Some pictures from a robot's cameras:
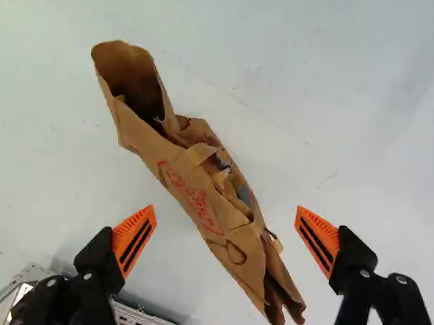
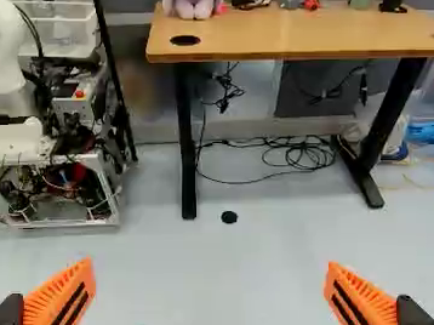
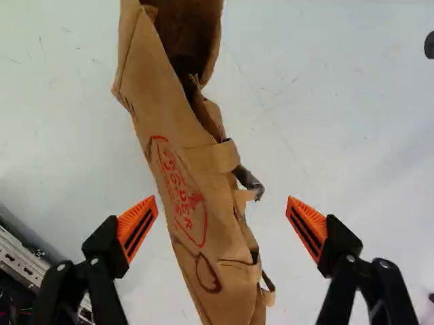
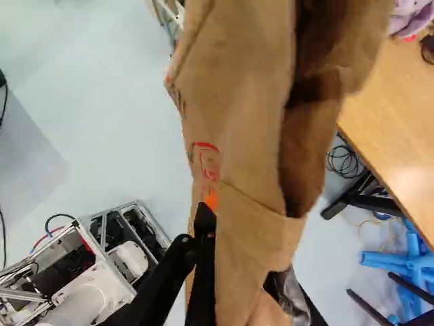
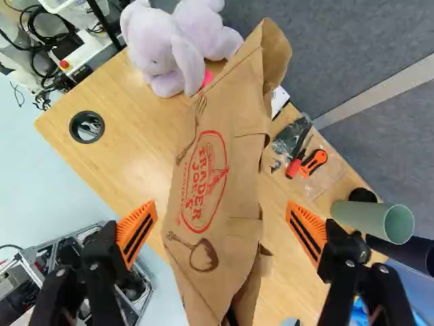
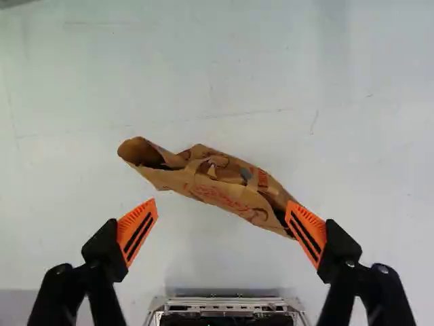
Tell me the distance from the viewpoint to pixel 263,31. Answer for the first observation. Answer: 44.7 centimeters
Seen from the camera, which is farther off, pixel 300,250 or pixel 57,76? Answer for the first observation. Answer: Pixel 300,250
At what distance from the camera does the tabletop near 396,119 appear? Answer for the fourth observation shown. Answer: 52.1 centimeters
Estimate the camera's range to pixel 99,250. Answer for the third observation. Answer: 10.5 centimeters
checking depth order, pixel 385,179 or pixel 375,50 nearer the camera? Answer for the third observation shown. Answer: Pixel 375,50
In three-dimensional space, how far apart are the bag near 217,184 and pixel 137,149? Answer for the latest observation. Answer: 16.0 centimeters
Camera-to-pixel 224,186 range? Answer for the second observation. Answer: 144.6 centimeters
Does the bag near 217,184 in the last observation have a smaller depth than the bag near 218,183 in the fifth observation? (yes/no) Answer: No
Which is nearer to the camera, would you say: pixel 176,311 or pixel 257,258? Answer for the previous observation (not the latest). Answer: Pixel 257,258
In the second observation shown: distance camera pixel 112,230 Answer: 120.9 centimeters
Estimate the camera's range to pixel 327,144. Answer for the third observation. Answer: 45.1 centimeters
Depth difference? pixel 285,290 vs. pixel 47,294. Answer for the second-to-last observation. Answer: 40.2 centimeters
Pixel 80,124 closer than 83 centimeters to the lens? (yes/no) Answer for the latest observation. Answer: Yes
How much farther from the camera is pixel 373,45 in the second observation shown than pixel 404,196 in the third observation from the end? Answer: 40.0 centimeters
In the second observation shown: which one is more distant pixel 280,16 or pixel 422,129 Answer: Pixel 422,129
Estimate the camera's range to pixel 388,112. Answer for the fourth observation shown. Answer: 52.1 centimeters
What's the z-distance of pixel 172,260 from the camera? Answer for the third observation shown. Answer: 50.8 centimeters
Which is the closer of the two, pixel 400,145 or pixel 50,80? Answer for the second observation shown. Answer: Pixel 50,80
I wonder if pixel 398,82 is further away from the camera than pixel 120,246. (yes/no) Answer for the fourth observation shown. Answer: No
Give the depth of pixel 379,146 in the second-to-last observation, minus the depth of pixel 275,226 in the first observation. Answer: -11.2 centimeters
